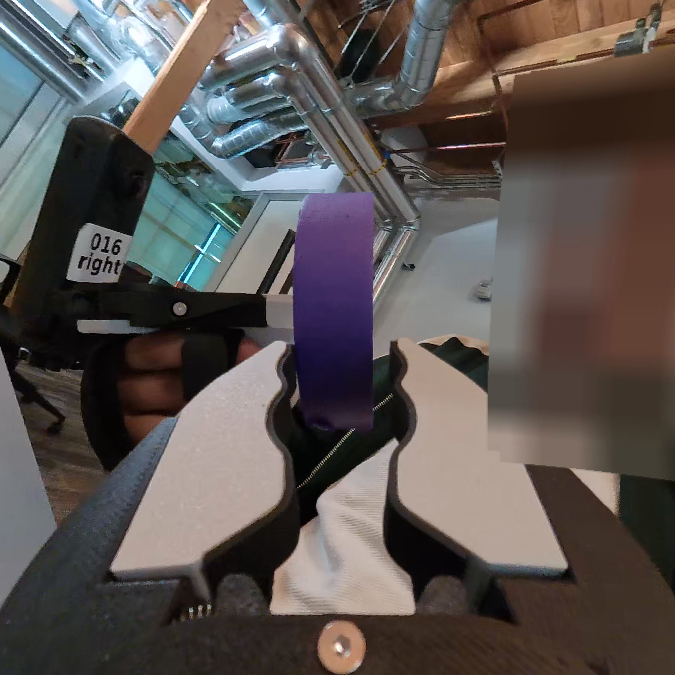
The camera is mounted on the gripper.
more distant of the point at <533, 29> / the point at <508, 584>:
the point at <533, 29>
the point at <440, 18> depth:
2.04 m
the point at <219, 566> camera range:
0.06 m
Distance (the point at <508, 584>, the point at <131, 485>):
0.07 m
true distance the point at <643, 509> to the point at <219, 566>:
0.35 m
